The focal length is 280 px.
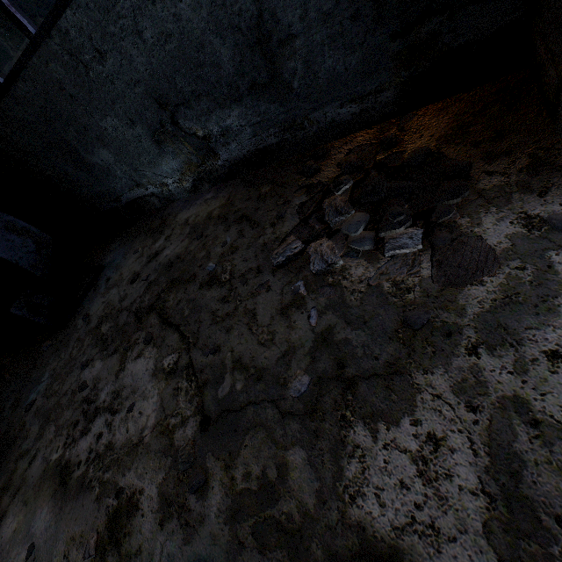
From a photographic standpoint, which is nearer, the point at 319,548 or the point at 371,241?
the point at 319,548

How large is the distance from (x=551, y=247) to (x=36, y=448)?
538 centimetres

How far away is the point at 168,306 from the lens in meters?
3.61

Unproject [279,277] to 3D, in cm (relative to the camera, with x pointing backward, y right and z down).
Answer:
(-286, -1, -3)

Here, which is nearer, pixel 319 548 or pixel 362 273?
pixel 319 548

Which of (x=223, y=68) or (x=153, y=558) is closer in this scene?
(x=153, y=558)

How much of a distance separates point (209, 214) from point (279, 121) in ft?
5.62

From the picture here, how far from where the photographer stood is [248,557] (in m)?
1.67

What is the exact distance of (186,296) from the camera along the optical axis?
3.53 m

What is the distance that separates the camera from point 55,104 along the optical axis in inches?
169

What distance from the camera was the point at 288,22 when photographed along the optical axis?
9.29 ft

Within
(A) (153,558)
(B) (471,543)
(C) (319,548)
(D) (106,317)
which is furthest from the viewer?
(D) (106,317)

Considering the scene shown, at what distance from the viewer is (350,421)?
5.90ft

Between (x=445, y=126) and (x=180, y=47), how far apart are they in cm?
307

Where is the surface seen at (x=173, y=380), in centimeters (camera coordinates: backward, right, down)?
(-282, -108, 100)

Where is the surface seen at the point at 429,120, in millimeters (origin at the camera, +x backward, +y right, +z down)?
(-3018, 1598, -1721)

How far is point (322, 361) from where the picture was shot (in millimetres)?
2121

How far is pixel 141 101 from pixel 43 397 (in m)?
4.37

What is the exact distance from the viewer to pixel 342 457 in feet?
5.61

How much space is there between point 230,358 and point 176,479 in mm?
993

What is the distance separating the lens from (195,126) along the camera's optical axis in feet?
13.3

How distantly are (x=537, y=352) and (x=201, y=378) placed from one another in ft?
8.11

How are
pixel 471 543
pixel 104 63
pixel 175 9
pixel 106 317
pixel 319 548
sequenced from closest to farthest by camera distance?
pixel 471 543 → pixel 319 548 → pixel 175 9 → pixel 104 63 → pixel 106 317
